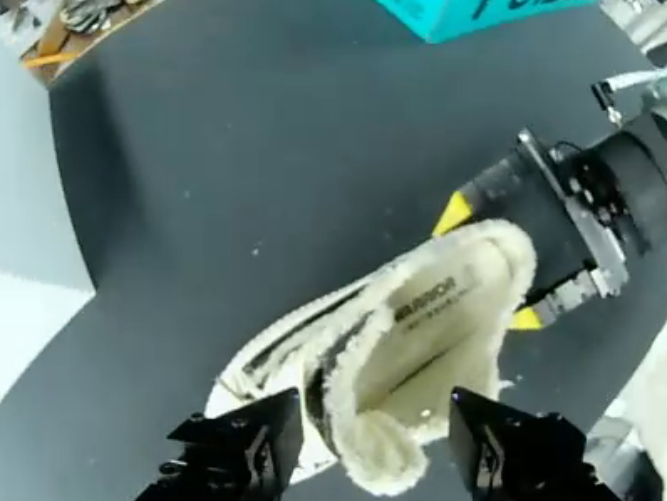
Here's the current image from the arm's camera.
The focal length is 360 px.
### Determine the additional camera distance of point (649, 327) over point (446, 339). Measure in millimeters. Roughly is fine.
Approximately 44 mm.

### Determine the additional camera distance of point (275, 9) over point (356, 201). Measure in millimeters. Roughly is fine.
Approximately 42 mm.

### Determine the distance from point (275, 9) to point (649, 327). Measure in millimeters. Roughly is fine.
Approximately 550 mm.

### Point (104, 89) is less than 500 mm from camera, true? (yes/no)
Yes.

